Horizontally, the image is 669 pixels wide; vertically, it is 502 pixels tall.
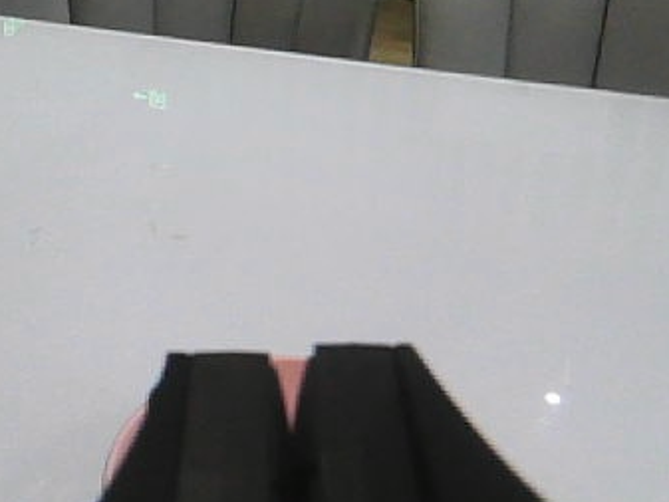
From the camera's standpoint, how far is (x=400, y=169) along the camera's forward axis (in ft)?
2.402

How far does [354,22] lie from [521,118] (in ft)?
1.657

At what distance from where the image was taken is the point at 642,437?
0.484m

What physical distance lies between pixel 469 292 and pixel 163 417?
19.44 inches

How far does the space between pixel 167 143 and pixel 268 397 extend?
0.666 metres

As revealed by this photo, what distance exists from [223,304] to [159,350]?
5.5cm

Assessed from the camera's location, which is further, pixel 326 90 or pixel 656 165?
pixel 326 90

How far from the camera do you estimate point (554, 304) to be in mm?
582

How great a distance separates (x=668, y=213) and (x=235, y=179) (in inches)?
11.85

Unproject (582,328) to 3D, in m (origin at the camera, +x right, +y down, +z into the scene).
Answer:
(0.137, 0.042, 0.563)

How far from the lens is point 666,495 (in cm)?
45.2

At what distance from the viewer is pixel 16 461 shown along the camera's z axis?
0.439 metres

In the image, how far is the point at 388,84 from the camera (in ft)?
2.935

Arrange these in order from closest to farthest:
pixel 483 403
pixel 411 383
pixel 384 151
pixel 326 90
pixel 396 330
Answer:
pixel 411 383 → pixel 483 403 → pixel 396 330 → pixel 384 151 → pixel 326 90

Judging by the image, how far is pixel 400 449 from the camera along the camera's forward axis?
10.0 cm

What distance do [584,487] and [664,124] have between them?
1.539 ft

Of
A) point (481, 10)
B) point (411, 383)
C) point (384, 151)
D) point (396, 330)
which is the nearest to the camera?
point (411, 383)

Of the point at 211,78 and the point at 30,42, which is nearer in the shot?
the point at 211,78

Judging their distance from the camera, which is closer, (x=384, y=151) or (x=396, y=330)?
(x=396, y=330)

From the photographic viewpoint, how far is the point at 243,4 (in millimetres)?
1420

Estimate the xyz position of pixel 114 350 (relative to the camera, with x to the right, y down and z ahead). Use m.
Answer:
(-0.116, 0.052, 0.515)

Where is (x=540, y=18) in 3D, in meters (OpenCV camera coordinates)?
(0.272, -0.306, 1.288)

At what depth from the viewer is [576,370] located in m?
0.527
